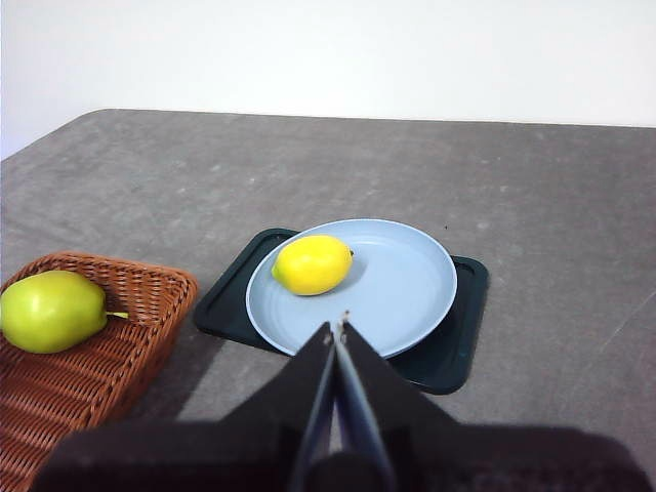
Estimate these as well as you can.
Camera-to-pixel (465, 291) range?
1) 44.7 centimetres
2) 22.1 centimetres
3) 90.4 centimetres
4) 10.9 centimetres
1

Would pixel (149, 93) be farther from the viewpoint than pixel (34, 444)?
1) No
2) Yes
2

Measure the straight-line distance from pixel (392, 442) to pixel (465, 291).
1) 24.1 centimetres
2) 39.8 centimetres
2

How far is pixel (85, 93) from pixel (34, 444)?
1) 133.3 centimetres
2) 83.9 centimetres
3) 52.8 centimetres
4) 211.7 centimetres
2

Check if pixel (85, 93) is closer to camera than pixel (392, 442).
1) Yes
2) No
2

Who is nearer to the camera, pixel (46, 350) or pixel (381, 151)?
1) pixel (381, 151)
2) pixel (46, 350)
2

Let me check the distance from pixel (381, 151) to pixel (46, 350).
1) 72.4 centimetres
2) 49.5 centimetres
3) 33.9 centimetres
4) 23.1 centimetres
2

